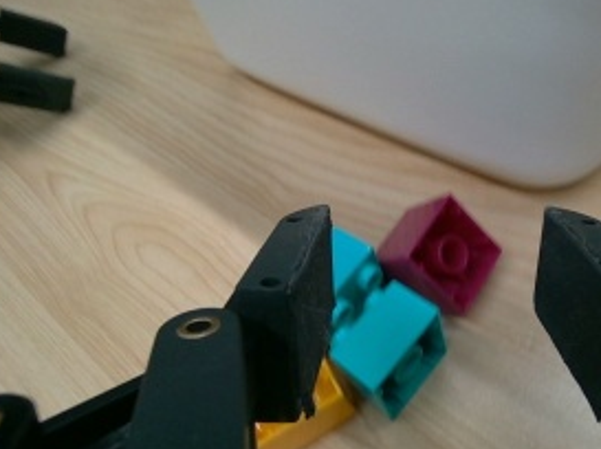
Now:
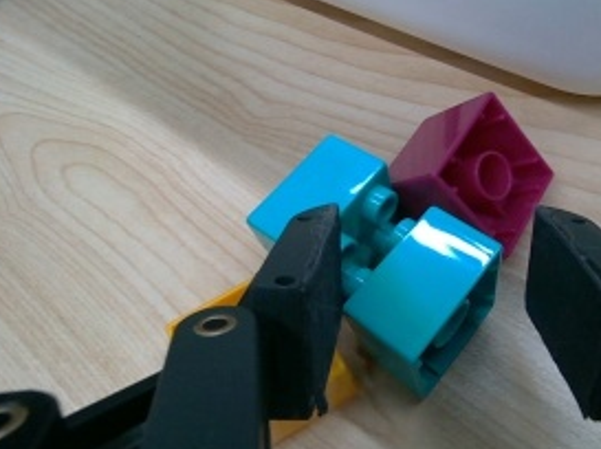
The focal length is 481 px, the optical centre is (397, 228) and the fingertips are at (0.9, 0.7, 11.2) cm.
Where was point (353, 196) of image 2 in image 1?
[350, 272]
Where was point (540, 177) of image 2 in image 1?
[491, 253]
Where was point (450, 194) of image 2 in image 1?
[418, 272]
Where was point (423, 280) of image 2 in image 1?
[389, 324]
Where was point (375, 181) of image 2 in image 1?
[366, 260]
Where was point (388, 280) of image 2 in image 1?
[363, 329]
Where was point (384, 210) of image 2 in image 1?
[372, 282]
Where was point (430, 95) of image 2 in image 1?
[415, 185]
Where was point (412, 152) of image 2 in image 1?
[393, 238]
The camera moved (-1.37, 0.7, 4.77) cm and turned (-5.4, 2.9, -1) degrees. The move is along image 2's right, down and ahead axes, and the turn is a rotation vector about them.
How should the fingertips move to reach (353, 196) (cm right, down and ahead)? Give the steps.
Match in image 1: (350, 272)
Lens distortion: small
Without the rotation = (350, 272) rotated by (5.4, -2.9, 1) degrees = (325, 226)
Shift in y = 226 - 196 = 30 px
Pixels from centre = 226 - 228 = -2 px
Depth = (focal length * move down - pixels from centre * move ahead) / shift = (481 * 0.7 - (-2) * 4.77) / 30 = (336.7 - (-9.54)) / 30 = 346.24 / 30 = 11.5 cm
Right of the camera = (x - centre x) * depth / focal length = (353 - 397) * 11.5 / 481 = -1.1 cm
Down from the camera = (y - centre y) * depth / focal length = (196 - 228) * 11.5 / 481 = -0.8 cm
From the fingertips = (right, down, depth) - fingertips = (-1.1, -0.8, 11.5) - (0.9, 0.7, 11.2) = (-2.0, -1.5, 0.3) cm
Would the fingertips close on that exact spot? maybe
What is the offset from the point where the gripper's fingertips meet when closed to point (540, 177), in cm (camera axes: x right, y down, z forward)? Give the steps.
Match in image 1: (491, 253)
Lens distortion: small
Without the rotation = (491, 253) rotated by (5.4, -2.9, 1) degrees = (466, 209)
Shift in x = 466 - 540 = -74 px
Pixels from centre = 466 - 397 = 69 px
Depth = (focal length * move right - pixels from centre * move ahead) / shift = (481 * (-1.37) - 69 * 4.77) / (-74) = (-658.97 - 329.13) / (-74) = -988.1 / (-74) = 13.4 cm
Right of the camera = (x - centre x) * depth / focal length = (540 - 397) * 13.4 / 481 = 4.0 cm
Down from the camera = (y - centre y) * depth / focal length = (177 - 228) * 13.4 / 481 = -1.4 cm
From the fingertips = (right, down, depth) - fingertips = (4.0, -1.4, 13.4) - (0.9, 0.7, 11.2) = (3.1, -2.1, 2.2) cm
Would the fingertips close on that exact spot? no
